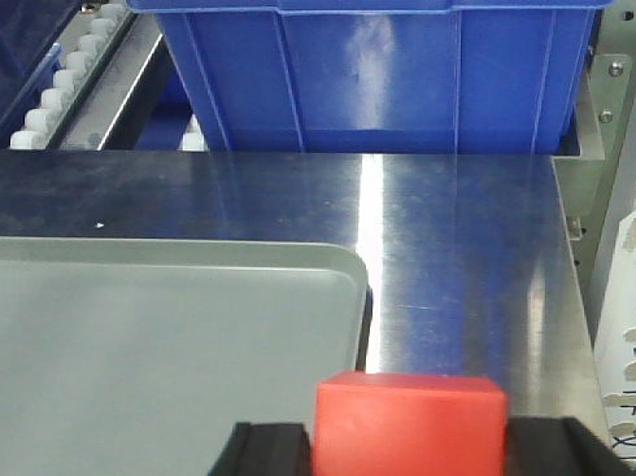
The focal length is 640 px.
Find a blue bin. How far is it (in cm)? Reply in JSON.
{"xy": [388, 77], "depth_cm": 51.8}
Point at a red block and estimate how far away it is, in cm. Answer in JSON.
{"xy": [406, 446], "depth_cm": 10.5}
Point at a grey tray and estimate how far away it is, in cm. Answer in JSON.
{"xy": [135, 346], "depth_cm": 39.0}
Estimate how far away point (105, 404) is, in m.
0.359
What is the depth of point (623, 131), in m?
0.682
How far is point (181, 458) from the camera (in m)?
0.332
